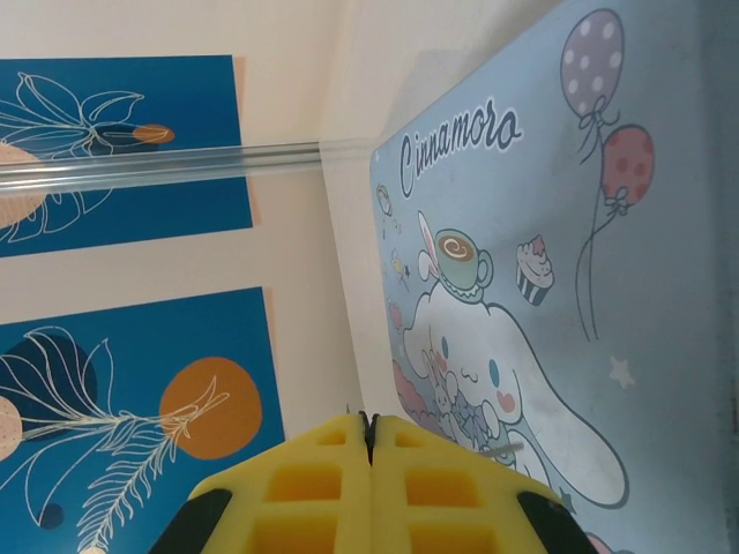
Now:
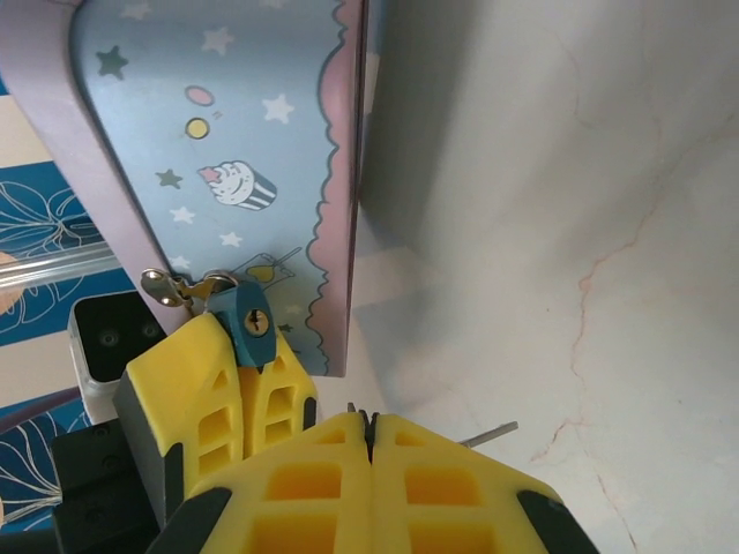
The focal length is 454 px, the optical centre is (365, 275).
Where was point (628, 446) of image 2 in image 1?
out of view
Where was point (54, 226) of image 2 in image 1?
[85, 131]
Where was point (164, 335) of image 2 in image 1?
hidden
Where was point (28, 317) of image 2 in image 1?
[50, 227]
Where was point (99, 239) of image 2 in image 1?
[135, 150]
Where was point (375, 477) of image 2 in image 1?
on the gripper
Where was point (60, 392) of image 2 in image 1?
[82, 314]
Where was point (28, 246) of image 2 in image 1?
[54, 148]
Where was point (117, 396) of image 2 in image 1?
out of view
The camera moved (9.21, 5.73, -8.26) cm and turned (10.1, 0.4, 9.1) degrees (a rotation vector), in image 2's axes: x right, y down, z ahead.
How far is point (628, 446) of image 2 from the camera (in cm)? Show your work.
In image 1: out of view, so can't triangulate
Depth ~ 12.1 cm
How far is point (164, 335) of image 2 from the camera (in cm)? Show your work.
In image 1: hidden, so can't triangulate
Depth ~ 21.8 cm
